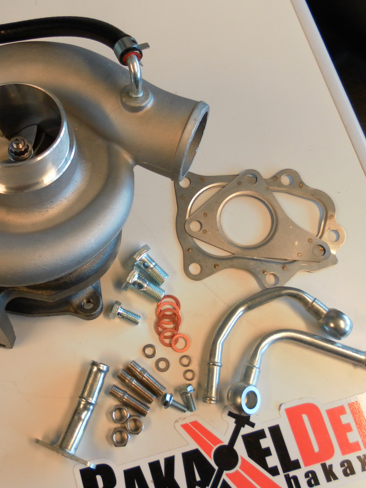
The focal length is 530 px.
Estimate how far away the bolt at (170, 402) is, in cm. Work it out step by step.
Edges: (164, 393), (185, 412)
Actual span ≈ 2.3 cm
Apparent span = √((185 - 164)² + (412 - 393)²) = 28 px
Depth = focal length · actual span / apparent span = 530 · 2.3 / 28 = 43.5 cm
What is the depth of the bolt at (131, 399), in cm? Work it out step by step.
Edges: (110, 388), (147, 412)
Actual span ≈ 3.6 cm
Apparent span = √((147 - 110)² + (412 - 388)²) = 44 px
Depth = focal length · actual span / apparent span = 530 · 3.6 / 44 = 43.4 cm
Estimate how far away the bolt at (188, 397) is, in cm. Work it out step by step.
Edges: (184, 385), (194, 411)
Actual span ≈ 2.3 cm
Apparent span = √((194 - 184)² + (411 - 385)²) = 28 px
Depth = focal length · actual span / apparent span = 530 · 2.3 / 28 = 43.5 cm
